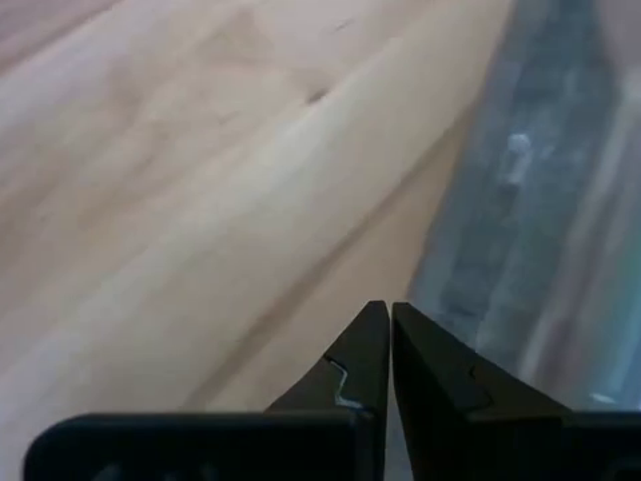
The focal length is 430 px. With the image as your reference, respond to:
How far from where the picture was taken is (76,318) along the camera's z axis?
0.365 ft

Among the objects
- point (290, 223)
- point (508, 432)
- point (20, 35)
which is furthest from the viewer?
point (290, 223)

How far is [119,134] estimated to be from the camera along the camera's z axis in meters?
0.110

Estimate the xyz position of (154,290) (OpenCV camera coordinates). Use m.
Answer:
(-0.044, 0.013, 0.118)

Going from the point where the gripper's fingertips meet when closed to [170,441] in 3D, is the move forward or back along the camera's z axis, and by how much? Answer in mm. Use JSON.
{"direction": "back", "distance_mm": 72}

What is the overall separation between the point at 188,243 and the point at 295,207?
0.034 metres

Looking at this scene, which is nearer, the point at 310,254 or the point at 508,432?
the point at 508,432

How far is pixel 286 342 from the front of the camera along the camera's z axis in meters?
0.136

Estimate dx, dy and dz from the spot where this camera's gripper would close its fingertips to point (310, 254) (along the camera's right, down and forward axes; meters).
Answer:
(-0.021, -0.016, 0.031)

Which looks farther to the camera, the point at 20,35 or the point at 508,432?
the point at 20,35

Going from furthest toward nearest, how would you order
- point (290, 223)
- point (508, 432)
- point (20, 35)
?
1. point (290, 223)
2. point (20, 35)
3. point (508, 432)

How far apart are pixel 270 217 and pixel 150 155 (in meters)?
0.036

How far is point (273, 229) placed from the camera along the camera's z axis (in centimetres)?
13.2

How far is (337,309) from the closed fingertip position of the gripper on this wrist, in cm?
3.9

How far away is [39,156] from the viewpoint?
10.4cm

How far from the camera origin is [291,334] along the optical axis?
137 millimetres

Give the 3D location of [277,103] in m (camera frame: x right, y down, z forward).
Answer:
(-0.012, -0.040, 0.128)

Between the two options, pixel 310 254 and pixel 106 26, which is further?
pixel 310 254

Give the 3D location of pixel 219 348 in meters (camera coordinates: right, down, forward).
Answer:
(-0.029, 0.031, 0.128)

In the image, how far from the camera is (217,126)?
12.0 centimetres

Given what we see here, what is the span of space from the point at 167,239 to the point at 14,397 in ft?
0.167

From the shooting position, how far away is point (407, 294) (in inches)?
6.23

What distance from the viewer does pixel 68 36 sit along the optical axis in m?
0.104

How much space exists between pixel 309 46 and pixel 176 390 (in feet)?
0.354

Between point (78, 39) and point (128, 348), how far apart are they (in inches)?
3.02

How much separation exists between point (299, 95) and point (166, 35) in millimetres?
39
